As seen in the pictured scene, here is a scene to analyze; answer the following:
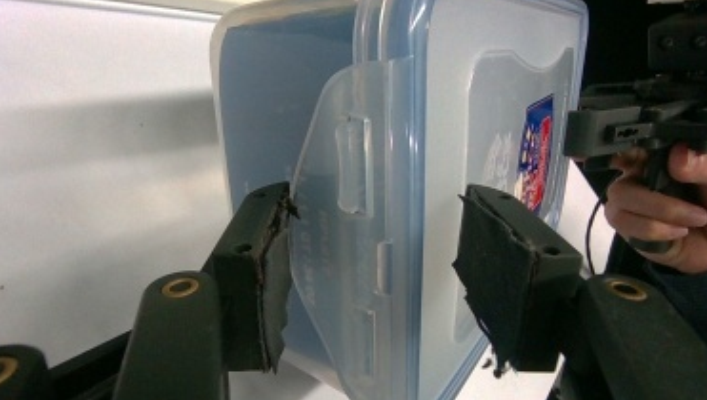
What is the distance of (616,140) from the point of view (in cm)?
21.2

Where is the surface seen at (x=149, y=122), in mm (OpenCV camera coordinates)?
(-91, -34, 181)

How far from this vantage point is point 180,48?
8.40 inches

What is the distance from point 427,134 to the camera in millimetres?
95

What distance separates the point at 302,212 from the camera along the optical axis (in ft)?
0.371

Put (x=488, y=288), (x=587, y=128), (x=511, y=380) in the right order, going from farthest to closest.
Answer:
(x=511, y=380)
(x=587, y=128)
(x=488, y=288)

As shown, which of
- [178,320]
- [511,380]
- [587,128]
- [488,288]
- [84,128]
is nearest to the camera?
[178,320]

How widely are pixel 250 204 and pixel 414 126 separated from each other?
41 millimetres

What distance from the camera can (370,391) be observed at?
0.114 metres

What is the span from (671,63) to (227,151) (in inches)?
10.89

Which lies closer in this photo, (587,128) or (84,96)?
(84,96)

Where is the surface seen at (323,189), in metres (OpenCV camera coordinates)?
(-0.008, -0.003, 0.104)

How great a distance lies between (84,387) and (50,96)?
142 mm

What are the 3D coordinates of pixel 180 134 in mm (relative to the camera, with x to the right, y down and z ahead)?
(-80, -30, 188)

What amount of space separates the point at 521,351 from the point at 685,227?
0.862ft

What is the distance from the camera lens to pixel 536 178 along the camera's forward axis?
8.41 inches

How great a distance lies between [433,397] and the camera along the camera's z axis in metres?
0.139

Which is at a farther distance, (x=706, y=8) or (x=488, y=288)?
(x=706, y=8)

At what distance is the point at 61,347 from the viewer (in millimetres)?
123

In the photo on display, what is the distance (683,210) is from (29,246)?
13.20 inches

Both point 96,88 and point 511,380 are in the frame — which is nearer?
point 96,88

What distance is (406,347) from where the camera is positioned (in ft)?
0.331

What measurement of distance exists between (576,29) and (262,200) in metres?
0.205
